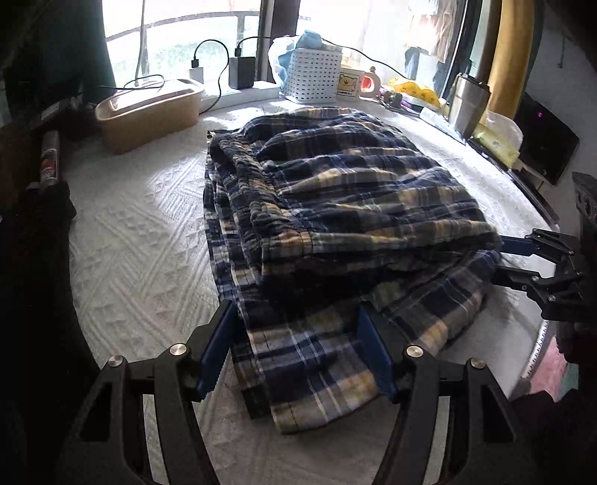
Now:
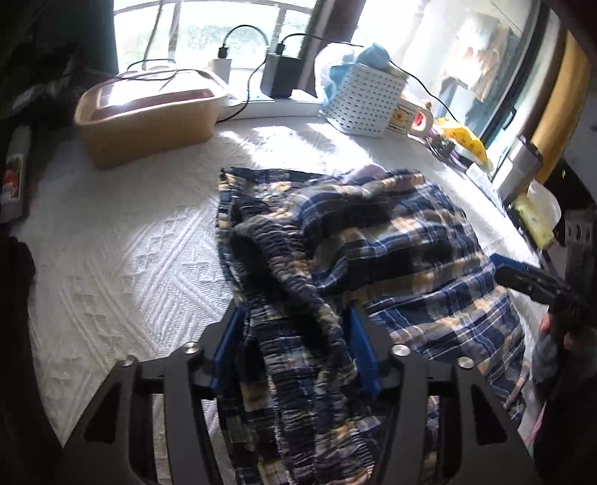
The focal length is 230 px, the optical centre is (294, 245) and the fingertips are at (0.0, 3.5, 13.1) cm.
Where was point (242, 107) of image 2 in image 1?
[217, 99]
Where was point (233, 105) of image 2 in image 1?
[210, 98]
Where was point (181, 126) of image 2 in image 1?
[175, 116]
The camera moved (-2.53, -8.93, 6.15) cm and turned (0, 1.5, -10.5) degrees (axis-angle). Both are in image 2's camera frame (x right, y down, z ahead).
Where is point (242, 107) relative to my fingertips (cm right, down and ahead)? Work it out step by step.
In image 1: (217, 99)
Lens distortion: too large to triangulate
Depth ≈ 24.9 cm
Right of the camera ≈ -6.6 cm
Down from the camera ≈ -17.6 cm
From the fingertips = (right, down, depth) - fingertips = (-6.6, -17.6, 24.9) - (0.0, 3.5, 13.1) = (-6.6, -21.1, 11.8) cm
Between the fingers? no
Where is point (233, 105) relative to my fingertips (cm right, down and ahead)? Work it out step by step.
In image 1: (210, 98)
Lens distortion: too large to triangulate
Depth ≈ 24.3 cm
Right of the camera ≈ -7.7 cm
Down from the camera ≈ -17.6 cm
From the fingertips = (right, down, depth) - fingertips = (-7.7, -17.6, 24.3) - (0.0, 3.5, 13.1) = (-7.7, -21.1, 11.2) cm
Between the fingers? no
